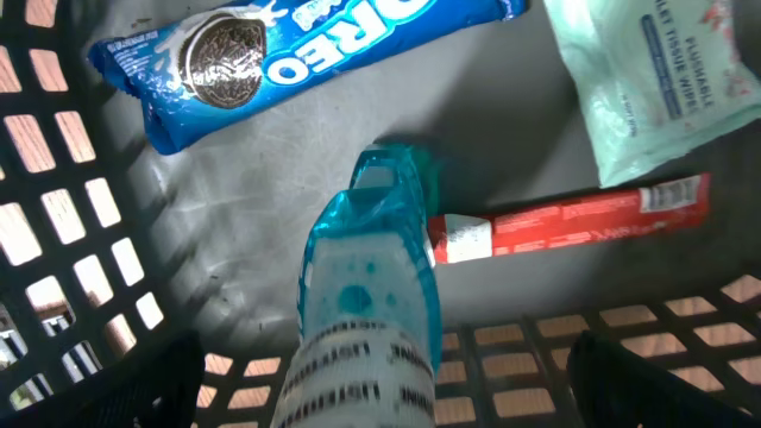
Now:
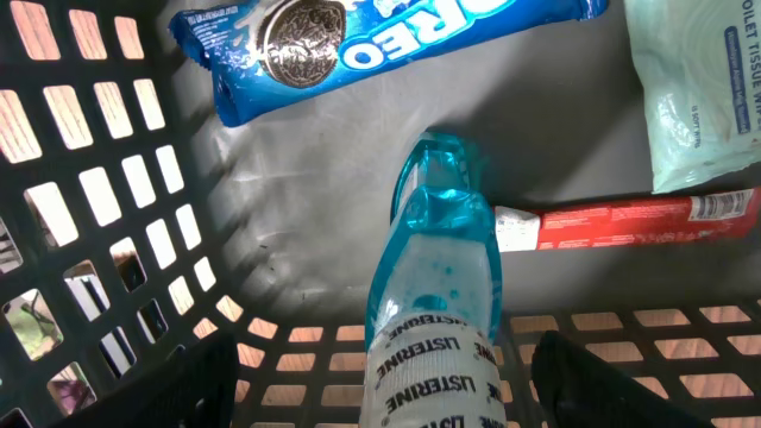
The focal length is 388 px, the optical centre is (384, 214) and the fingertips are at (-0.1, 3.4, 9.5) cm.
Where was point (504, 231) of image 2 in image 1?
[457, 239]
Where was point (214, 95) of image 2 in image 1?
[145, 123]
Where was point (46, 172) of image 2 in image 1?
out of view
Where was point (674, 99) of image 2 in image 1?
[605, 90]
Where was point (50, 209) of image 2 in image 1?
out of view
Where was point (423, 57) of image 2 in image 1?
[351, 68]
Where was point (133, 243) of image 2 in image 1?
[58, 282]
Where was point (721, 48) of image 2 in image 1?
[640, 36]
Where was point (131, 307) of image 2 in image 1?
[55, 350]
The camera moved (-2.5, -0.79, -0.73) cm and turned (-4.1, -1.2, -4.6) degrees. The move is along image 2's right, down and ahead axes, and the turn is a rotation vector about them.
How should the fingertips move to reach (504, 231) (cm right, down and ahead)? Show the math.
Same point in image 1: (457, 239)
Lens distortion: small
With the camera's turn undone = (457, 239) rotated by (4.1, 1.2, 4.6) degrees = (464, 217)
Parallax in x = 464 - 504 = -40 px
Pixels from centre = 464 - 384 = 80 px
Depth = (focal length · move right - pixels from centre · move ahead) / parallax = (388 · (-2.5) - 80 · (-0.73)) / (-40) = (-970 - (-58.4)) / (-40) = -911.6 / (-40) = 22.8 cm
Right of the camera = (x - centre x) · depth / focal length = (504 - 384) · 22.8 / 388 = 7.1 cm
Down from the camera = (y - centre y) · depth / focal length = (231 - 214) · 22.8 / 388 = 1.0 cm
Offset = (right, down, depth) - fingertips = (7.1, 1.0, 22.8) - (-0.1, 3.4, 9.5) = (7.2, -2.4, 13.3) cm
Would the fingertips close on that exact spot? no
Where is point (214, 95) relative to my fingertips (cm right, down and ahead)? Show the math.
Same point in image 1: (145, 123)
Lens distortion: small
With the camera's turn undone = (145, 123) rotated by (4.1, 1.2, 4.6) degrees = (160, 76)
Parallax in x = 160 - 214 = -54 px
Pixels from centre = 160 - 384 = -224 px
Depth = (focal length · move right - pixels from centre · move ahead) / parallax = (388 · (-2.5) - (-224) · (-0.73)) / (-54) = (-970 - 163.52) / (-54) = -1133.52 / (-54) = 21.0 cm
Right of the camera = (x - centre x) · depth / focal length = (214 - 384) · 21.0 / 388 = -9.2 cm
Down from the camera = (y - centre y) · depth / focal length = (95 - 214) · 21.0 / 388 = -6.4 cm
Offset = (right, down, depth) - fingertips = (-9.2, -6.4, 21.0) - (-0.1, 3.4, 9.5) = (-9.1, -9.8, 11.5) cm
Would the fingertips close on that exact spot? no
